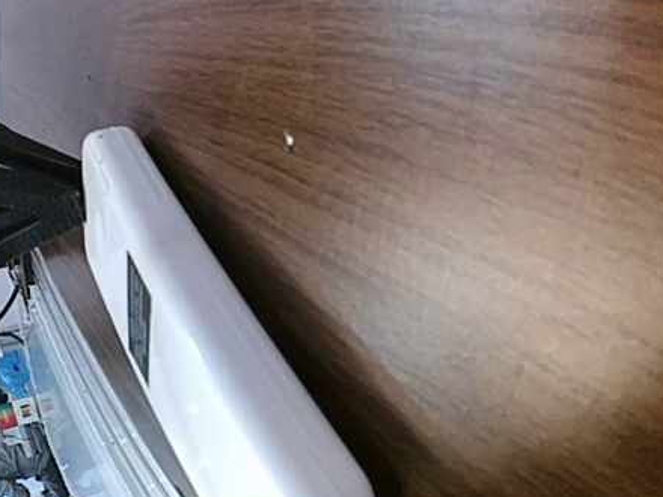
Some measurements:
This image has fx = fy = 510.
Depth of point (380, 199) from the viewer? Round it.
8 centimetres.

Of the two, point (232, 451) and point (216, 238), which one is farther back?
Point (216, 238).

How far is point (222, 20) located from point (354, 154)? Round it.
5 centimetres.

How far is point (378, 484) from me, looking through this camera? Round it.
9 centimetres.

From where the camera stands, is point (499, 428) or point (222, 20) closer?
Point (499, 428).

If I'm looking through this camera, how far away is point (354, 154)? Round it.
8 centimetres.

how far between point (216, 238) and point (499, 428)
Round it.
8 centimetres.

